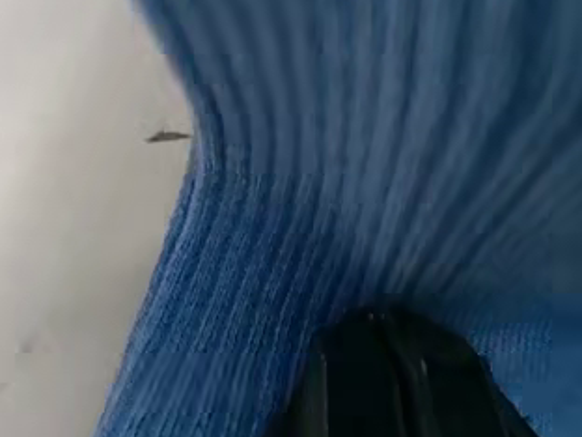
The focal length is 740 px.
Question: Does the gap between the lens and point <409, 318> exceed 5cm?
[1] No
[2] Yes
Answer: 2

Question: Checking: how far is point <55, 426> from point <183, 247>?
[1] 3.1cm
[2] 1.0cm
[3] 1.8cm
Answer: 1

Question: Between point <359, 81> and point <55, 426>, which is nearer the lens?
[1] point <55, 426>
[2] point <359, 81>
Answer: 2

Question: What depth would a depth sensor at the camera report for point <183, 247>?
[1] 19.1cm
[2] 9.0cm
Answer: 2

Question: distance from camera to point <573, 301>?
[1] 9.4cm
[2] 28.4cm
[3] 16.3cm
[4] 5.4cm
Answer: 1

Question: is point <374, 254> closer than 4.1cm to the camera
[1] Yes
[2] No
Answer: 2

